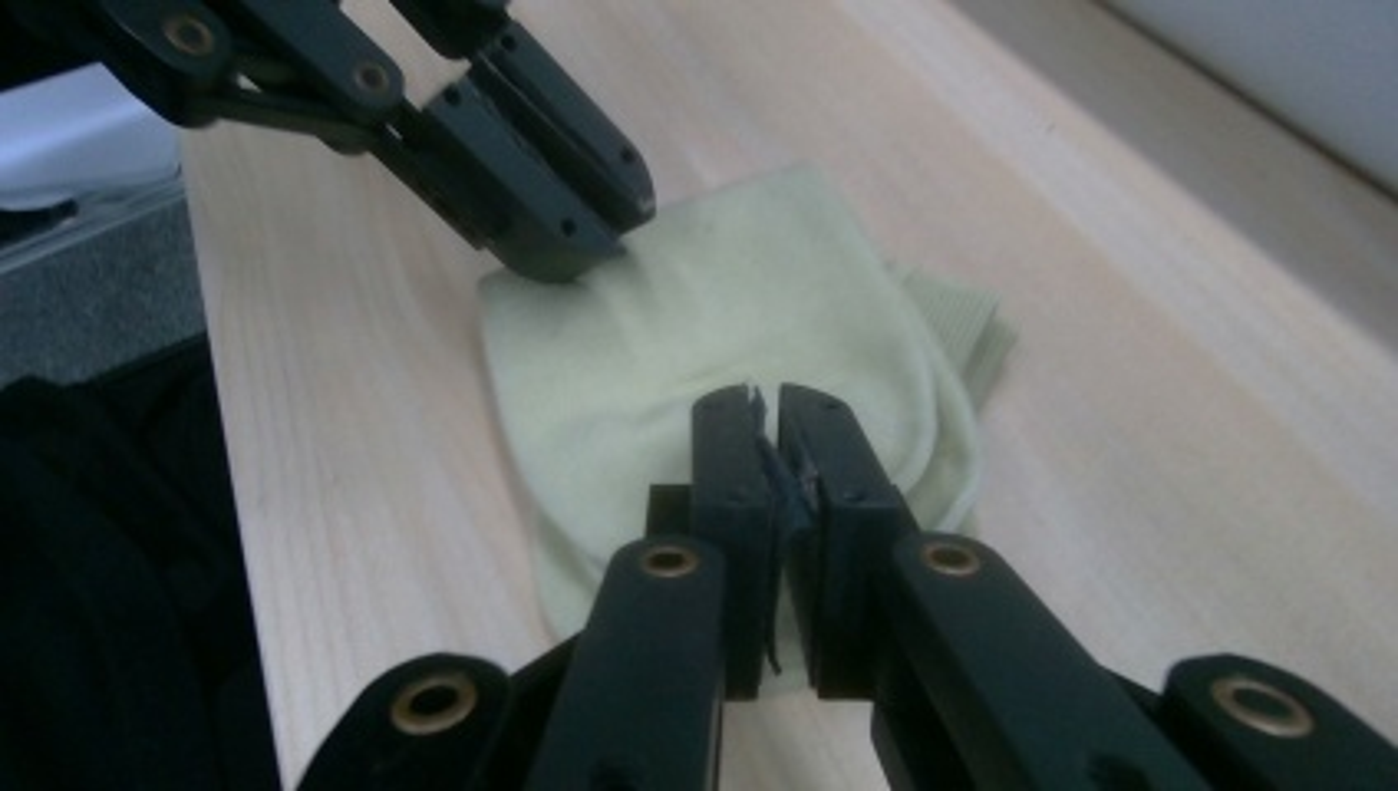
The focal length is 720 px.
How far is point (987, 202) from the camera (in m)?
0.169
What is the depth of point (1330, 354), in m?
0.142
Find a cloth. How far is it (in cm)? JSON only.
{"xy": [727, 324], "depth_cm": 14.6}
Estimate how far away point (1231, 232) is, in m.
0.158
